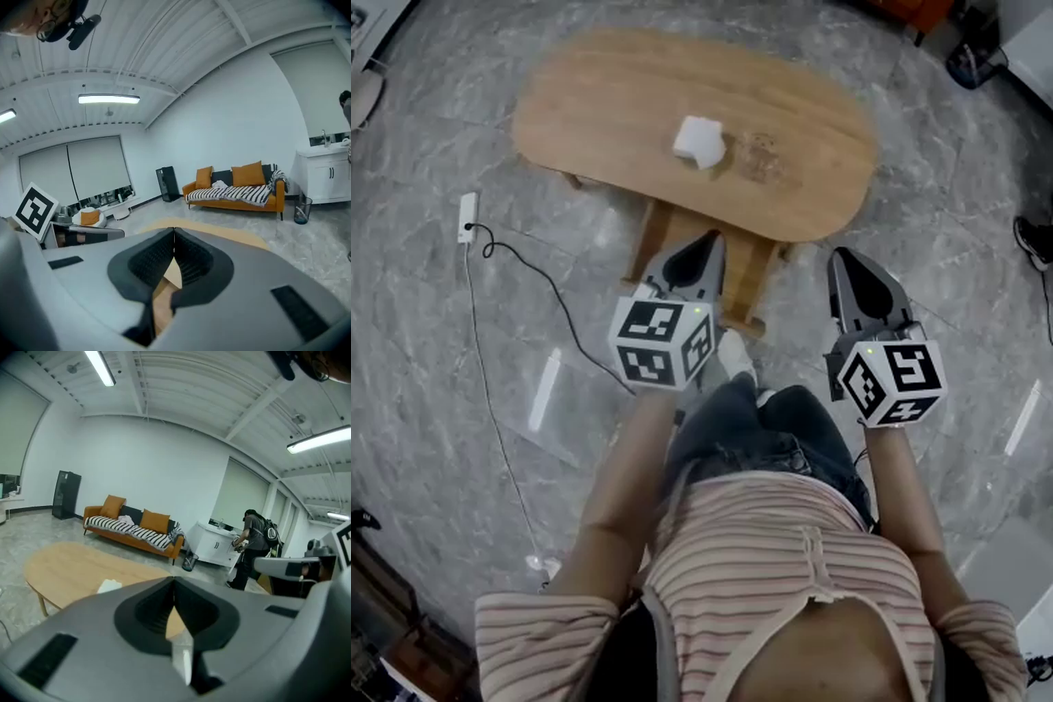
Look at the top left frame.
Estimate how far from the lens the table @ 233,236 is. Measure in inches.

Approx. 21.1 inches

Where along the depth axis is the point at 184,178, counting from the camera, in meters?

Approx. 2.868 meters

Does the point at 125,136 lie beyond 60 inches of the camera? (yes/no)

Yes

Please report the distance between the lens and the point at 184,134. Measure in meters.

Approx. 2.499 meters

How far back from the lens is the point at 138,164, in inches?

Approx. 133.5 inches

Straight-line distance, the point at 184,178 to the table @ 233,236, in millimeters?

Approx. 2353 millimeters

